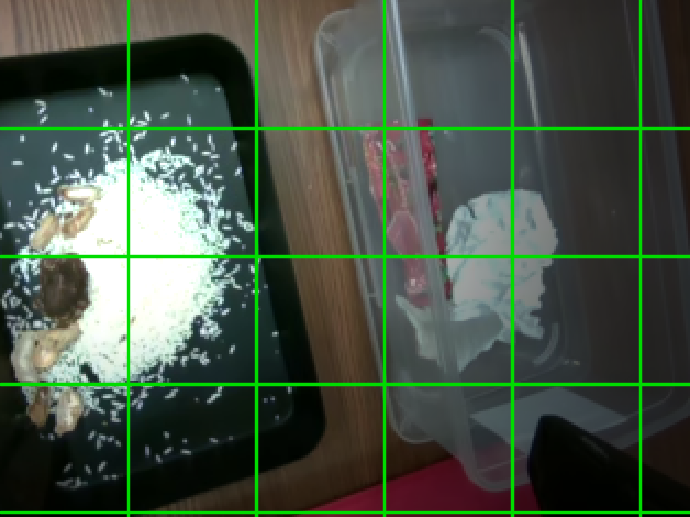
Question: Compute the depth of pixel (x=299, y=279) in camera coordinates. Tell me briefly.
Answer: The depth of pixel (x=299, y=279) is 36.1 cm.

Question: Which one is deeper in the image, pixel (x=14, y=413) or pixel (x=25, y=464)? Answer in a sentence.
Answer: Depth comparison of pixel (x=25, y=464) and pixel (x=14, y=413): the farther is pixel (x=14, y=413).

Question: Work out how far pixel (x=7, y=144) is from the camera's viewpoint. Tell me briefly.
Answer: The photo places pixel (x=7, y=144) at a depth of 28.8 cm.

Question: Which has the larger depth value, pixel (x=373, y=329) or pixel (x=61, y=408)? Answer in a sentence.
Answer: Comparing pixel (x=373, y=329) with pixel (x=61, y=408), the object at greater depth is pixel (x=373, y=329).

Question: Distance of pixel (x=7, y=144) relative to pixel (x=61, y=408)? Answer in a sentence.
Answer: Taking depth into account, pixel (x=61, y=408) and pixel (x=7, y=144) are 16.8 cm apart.

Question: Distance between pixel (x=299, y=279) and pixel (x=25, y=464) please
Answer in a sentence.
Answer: In the real scene, pixel (x=299, y=279) and pixel (x=25, y=464) are separated by 28.1 cm, point to point.

